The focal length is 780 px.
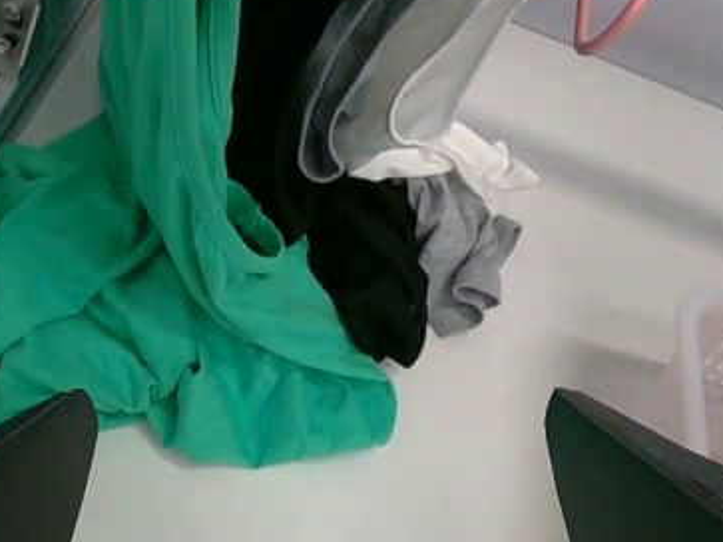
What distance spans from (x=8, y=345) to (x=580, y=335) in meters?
0.379

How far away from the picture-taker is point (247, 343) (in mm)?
410

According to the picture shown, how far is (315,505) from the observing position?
1.390 feet

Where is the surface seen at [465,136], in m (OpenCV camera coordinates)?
(0.073, -0.095, 0.567)

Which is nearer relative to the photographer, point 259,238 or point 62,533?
point 62,533

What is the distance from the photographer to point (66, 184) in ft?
1.421

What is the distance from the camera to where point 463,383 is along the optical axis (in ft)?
1.652

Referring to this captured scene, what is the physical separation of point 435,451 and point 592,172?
320 millimetres

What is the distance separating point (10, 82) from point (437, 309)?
30.1cm

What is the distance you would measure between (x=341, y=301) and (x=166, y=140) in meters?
0.168

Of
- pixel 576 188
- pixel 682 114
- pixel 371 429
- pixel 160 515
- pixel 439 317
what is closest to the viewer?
pixel 160 515

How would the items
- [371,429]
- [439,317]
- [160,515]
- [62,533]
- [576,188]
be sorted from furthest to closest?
[576,188], [439,317], [371,429], [160,515], [62,533]

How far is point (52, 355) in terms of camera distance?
1.266 feet

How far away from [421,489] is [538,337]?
0.509ft

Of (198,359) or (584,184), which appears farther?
(584,184)

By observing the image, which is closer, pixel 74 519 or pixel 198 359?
pixel 74 519

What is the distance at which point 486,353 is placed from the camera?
0.525 meters

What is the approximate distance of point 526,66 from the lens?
734 mm

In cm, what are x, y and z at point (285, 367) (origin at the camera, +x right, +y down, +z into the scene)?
(-4.2, 5.3, 42.3)

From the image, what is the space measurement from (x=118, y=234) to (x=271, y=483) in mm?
161

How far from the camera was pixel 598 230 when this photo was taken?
636 mm

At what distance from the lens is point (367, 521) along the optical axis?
1.406 feet

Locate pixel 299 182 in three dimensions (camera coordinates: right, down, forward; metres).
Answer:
(-0.033, -0.047, 0.417)
